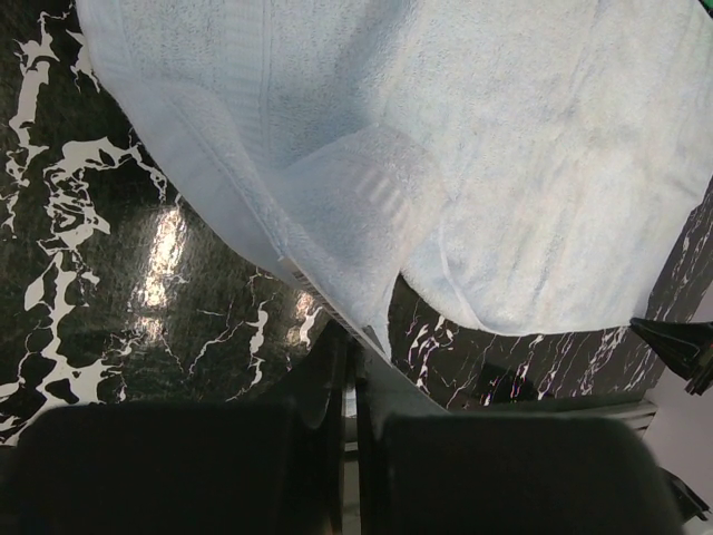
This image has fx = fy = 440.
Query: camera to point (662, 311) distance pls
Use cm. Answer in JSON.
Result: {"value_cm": 62.3}
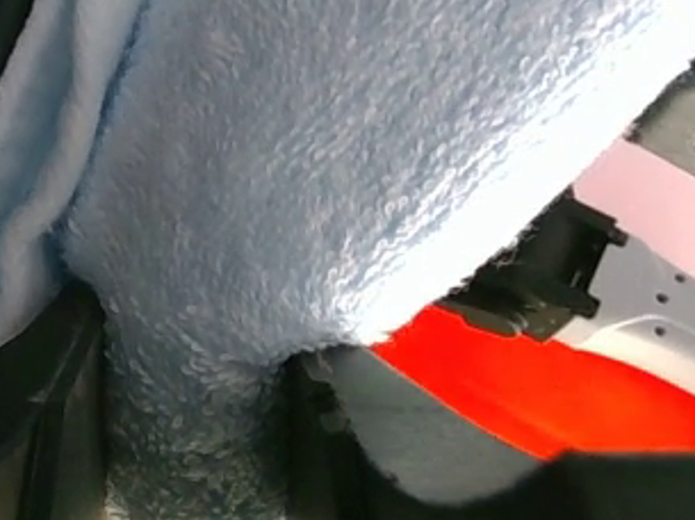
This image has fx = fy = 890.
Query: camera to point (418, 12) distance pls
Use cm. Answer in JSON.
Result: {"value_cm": 9.6}
